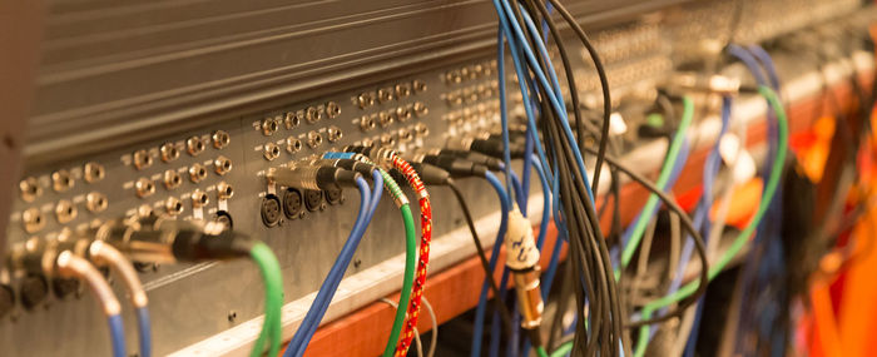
Q1. Hey, how wide's the connector sleeve near 211,246? Reply in plain English.
A1. The width across the connector sleeve near 211,246 works out to 1.4 centimetres.

Q2. Determine the physical width of the cable connector barrel near 176,241. Reply in plain English.
A2. Edge to edge, the cable connector barrel near 176,241 spans 2.2 centimetres.

Q3. Compare the real-world size of the connector sleeve near 211,246 and the cable connector barrel near 176,241. Which is larger? Reply in plain English.
A3. Of the two objects, the connector sleeve near 211,246 and the cable connector barrel near 176,241, the larger is the cable connector barrel.

